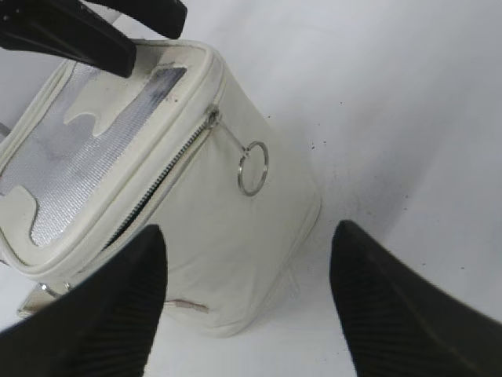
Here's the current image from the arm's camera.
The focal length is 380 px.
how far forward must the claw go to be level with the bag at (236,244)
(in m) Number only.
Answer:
0.105
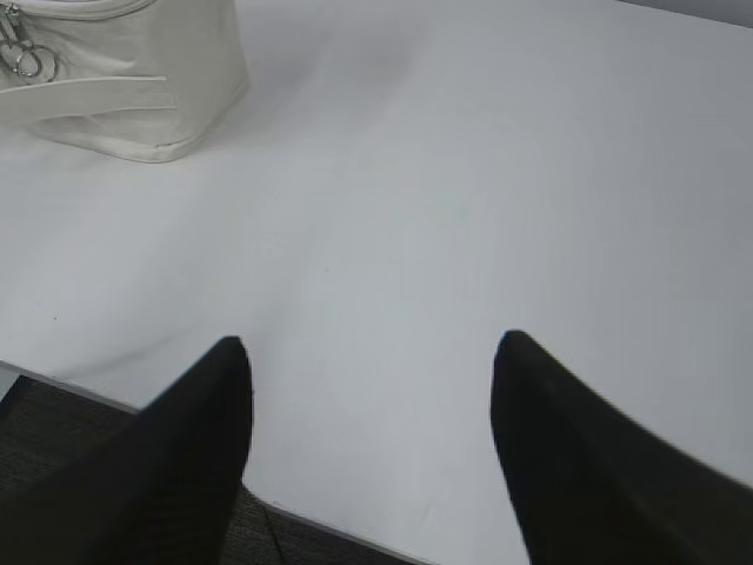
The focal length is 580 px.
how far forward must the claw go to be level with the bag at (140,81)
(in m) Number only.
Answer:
0.315
